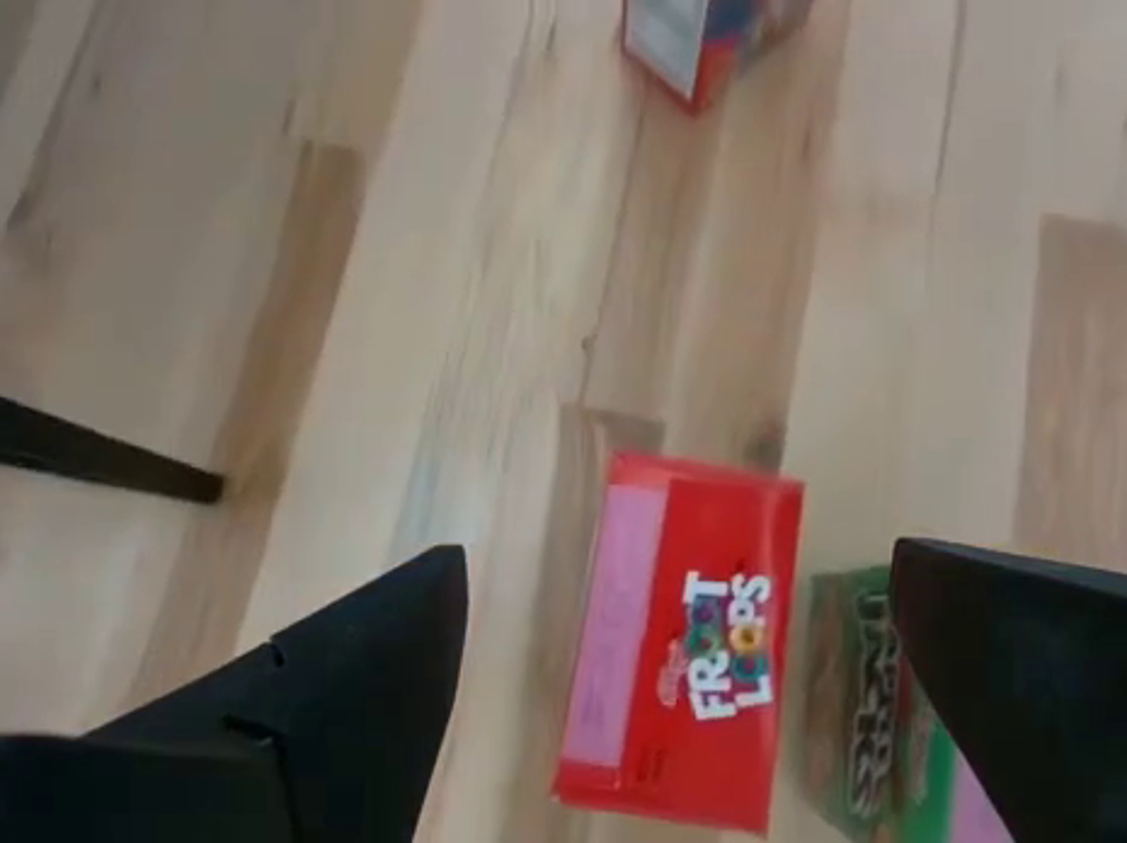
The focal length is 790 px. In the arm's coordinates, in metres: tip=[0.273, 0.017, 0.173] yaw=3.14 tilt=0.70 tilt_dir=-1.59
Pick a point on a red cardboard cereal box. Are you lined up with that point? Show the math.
Red cardboard cereal box: at (677, 681)
Where the gripper would land if it went straight down: (655, 625)
Error right in the image ≈ 0.005 m
Error up in the image ≈ -0.011 m
Image right, in the arm's axes = (cos(yaw), sin(yaw)) = (cos(3.14), sin(3.14)) = (-1.000, 0.002)
Image up, in the arm's axes = (-sin(yaw), cos(yaw)) = (-0.002, -1.000)
Move = error right × image right + error up × image up = 0.005 × (-1.000, 0.002) + (-0.011) × (-0.002, -1.000) = (-0.005, 0.011) m
Goal = tip + move = (0.273, 0.017) + (-0.005, 0.011) = (0.268, 0.028) m
Distance to move = √((-0.005)² + 0.011²) = 0.012 m
Lined up (within 0.02 m)? 0.012 < 0.02, so yes
